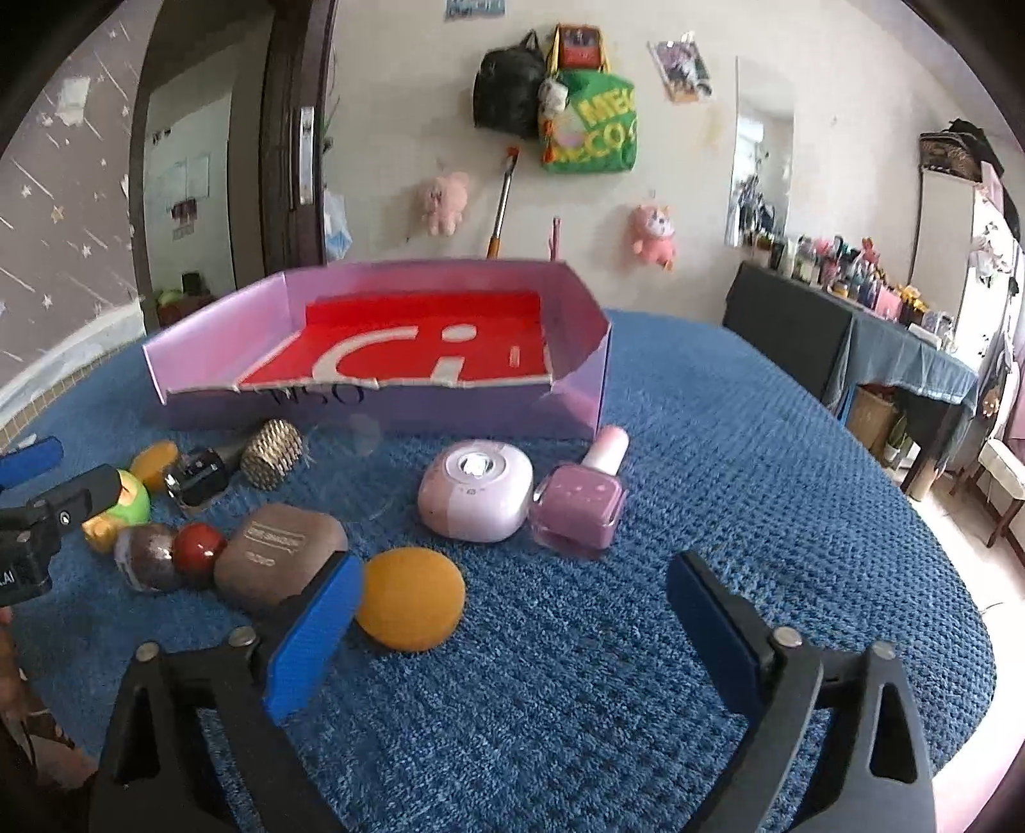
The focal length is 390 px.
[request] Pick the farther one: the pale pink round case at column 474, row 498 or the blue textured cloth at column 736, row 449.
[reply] the blue textured cloth
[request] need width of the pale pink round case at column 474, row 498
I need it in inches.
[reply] 1.8 in
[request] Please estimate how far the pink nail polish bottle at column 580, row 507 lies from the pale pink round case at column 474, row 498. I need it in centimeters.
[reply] 4.1 cm
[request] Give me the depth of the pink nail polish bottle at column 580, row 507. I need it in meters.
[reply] 0.151 m
